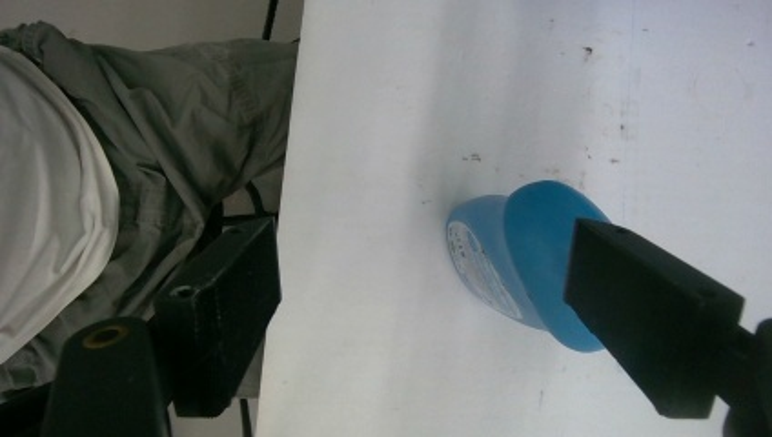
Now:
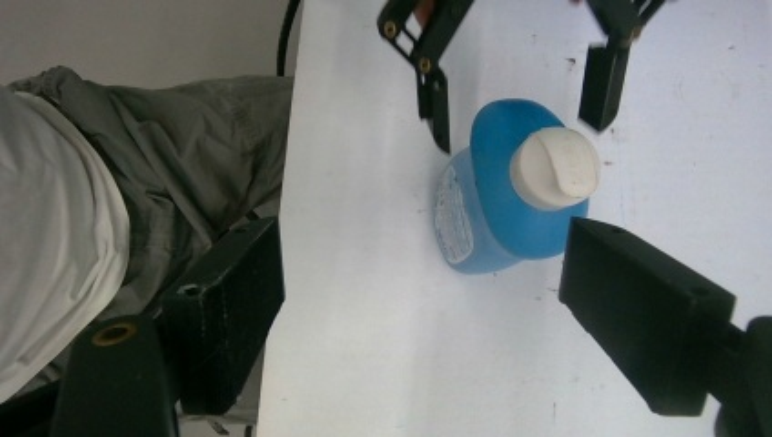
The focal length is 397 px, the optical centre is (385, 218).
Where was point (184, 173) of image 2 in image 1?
[178, 146]
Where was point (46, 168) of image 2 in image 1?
[29, 137]
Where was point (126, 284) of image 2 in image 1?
[114, 259]
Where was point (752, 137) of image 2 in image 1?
[757, 141]
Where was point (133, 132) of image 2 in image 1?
[123, 99]
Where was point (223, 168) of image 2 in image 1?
[218, 141]
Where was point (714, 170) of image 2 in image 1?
[717, 172]
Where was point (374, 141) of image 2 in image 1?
[381, 126]
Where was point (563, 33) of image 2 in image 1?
[582, 21]
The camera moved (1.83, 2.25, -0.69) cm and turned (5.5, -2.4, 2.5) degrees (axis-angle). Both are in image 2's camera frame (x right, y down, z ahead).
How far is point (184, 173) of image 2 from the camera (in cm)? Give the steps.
Match in image 1: (178, 146)
Lens distortion: small
Without the rotation = (178, 146) rotated by (-5.5, 2.4, -2.5) degrees = (199, 194)
Shift in y = 194 - 173 = 21 px
Pixels from centre = 194 - 218 = -24 px
Depth = (focal length × move down - pixels from centre × move ahead) / shift = (397 × 2.25 - (-24) × (-0.69)) / 21 = (893.25 - 16.56) / 21 = 876.69 / 21 = 41.7 cm
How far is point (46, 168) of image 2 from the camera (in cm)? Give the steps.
Match in image 1: (29, 137)
Lens distortion: small
Without the rotation = (29, 137) rotated by (-5.5, 2.4, -2.5) degrees = (60, 193)
Shift in y = 193 - 168 = 25 px
Pixels from centre = 193 - 218 = -25 px
Depth = (focal length × move down - pixels from centre × move ahead) / shift = (397 × 2.25 - (-25) × (-0.69)) / 25 = (893.25 - 17.25) / 25 = 876 / 25 = 35.0 cm
